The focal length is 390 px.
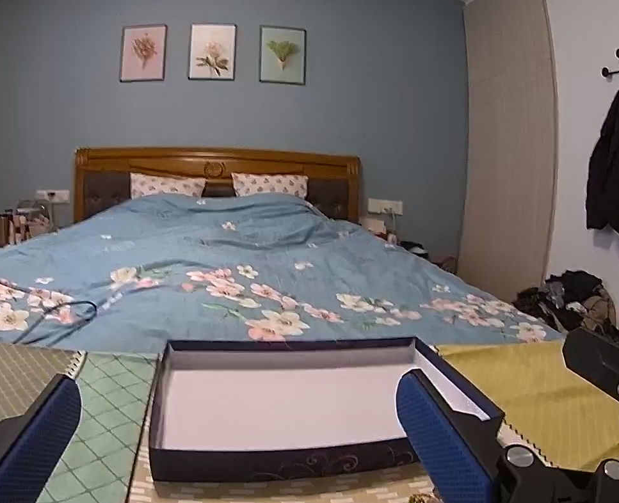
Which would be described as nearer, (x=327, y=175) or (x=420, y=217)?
(x=327, y=175)

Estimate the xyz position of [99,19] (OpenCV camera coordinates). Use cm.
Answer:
(-131.8, -158.9, 202.7)

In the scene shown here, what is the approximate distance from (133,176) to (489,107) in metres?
2.363

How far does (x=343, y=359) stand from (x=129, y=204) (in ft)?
5.997

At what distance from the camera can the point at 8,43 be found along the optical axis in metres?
1.893

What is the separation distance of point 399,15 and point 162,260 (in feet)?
8.111

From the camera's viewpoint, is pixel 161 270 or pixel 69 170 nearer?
pixel 161 270

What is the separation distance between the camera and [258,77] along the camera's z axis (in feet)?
7.620

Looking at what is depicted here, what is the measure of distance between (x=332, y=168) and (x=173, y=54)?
1.252 metres

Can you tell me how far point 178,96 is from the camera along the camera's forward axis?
88.40 inches

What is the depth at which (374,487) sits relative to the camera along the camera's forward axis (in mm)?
252

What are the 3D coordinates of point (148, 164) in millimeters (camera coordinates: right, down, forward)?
(-955, -538, 2196)

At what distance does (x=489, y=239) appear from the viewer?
2451 millimetres

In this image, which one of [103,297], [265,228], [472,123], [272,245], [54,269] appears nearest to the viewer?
[103,297]

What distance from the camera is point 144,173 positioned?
2180 millimetres

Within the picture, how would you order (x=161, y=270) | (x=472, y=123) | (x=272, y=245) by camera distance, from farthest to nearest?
(x=472, y=123) > (x=272, y=245) > (x=161, y=270)

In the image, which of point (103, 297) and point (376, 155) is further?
point (376, 155)

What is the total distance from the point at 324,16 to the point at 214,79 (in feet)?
2.879

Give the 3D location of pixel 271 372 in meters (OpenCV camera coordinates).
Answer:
(-0.039, 0.131, 0.414)

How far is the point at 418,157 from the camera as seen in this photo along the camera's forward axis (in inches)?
103.21

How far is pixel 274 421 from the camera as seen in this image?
324 mm

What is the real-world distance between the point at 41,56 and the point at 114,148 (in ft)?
3.053

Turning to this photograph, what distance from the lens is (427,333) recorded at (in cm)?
79.0
